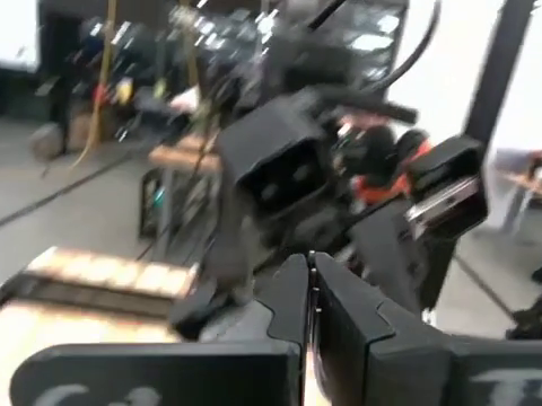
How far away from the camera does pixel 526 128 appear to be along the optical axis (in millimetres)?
4045

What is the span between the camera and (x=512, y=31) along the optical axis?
0.519m

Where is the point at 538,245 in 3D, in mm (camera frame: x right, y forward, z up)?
(3330, 4473, -529)

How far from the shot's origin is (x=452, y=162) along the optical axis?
19.7 cm

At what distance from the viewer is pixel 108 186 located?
12.711 ft

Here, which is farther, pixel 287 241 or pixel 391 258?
pixel 287 241

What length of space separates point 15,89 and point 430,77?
5.158 meters

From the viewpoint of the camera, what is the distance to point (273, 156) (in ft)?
0.595

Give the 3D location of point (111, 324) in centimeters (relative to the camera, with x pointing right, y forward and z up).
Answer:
(-28.3, 64.5, -21.6)

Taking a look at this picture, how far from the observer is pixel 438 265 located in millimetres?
631

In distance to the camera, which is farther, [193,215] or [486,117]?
[193,215]

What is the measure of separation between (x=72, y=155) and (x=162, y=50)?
1.697 meters

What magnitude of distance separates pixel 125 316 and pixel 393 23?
4.438 metres

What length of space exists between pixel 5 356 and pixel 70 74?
4507mm

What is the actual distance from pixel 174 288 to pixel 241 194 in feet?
2.107

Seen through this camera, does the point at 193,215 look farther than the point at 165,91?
No

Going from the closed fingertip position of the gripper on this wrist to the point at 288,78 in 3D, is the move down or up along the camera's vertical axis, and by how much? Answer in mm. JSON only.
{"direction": "up", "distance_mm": 106}

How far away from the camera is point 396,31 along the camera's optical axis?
414.3 cm

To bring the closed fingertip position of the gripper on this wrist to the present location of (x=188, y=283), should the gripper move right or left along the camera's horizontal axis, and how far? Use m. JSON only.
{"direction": "left", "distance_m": 0.192}

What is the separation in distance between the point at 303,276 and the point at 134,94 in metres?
4.717

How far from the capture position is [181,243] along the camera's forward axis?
2.641 metres

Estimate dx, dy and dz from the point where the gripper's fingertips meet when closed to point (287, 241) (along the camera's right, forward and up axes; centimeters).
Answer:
(-0.2, 10.0, -0.2)

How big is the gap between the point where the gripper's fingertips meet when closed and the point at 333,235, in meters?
0.104

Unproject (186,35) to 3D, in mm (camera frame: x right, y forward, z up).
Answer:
(-966, 4219, 1928)

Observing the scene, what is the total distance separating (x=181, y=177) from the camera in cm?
205.2

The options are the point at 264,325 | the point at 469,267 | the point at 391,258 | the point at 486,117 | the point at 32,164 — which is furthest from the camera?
the point at 32,164

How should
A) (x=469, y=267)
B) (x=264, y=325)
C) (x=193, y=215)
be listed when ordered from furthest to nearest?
(x=469, y=267)
(x=193, y=215)
(x=264, y=325)
